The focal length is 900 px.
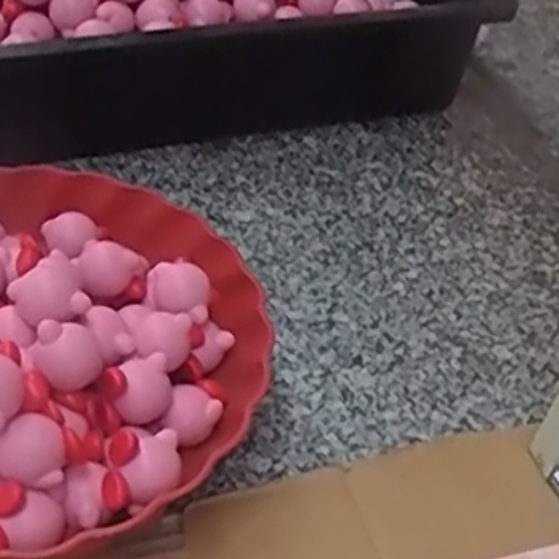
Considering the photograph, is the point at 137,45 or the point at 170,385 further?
the point at 137,45

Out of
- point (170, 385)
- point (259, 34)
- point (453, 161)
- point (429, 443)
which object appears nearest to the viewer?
point (170, 385)

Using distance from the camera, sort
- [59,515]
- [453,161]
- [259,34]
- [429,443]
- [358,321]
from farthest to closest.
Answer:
[453,161]
[259,34]
[358,321]
[429,443]
[59,515]

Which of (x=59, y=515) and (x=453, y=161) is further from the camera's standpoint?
(x=453, y=161)

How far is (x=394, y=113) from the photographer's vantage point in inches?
26.37

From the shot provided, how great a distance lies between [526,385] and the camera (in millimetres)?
494

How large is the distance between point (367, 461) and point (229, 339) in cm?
9.0

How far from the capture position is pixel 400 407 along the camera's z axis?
1.551 ft

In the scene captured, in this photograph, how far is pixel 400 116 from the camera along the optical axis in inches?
26.44

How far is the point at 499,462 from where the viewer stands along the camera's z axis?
448 millimetres

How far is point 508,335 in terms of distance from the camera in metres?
0.521

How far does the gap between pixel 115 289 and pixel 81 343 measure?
0.272 feet

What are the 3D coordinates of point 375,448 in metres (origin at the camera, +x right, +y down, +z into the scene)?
(0.048, 0.084, 0.451)

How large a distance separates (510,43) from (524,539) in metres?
0.485

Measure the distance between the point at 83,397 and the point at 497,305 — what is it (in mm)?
263

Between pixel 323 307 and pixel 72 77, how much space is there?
0.667 feet

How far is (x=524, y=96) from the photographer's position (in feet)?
2.331

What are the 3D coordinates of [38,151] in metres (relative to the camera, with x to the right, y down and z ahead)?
(-0.155, -0.083, 0.573)

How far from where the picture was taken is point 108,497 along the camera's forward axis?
14.32 inches

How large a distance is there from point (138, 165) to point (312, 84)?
0.133m

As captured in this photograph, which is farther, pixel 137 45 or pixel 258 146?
pixel 258 146

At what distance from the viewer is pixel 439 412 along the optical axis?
0.474 metres

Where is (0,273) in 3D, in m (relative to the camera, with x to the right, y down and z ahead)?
(-0.135, -0.003, 0.430)
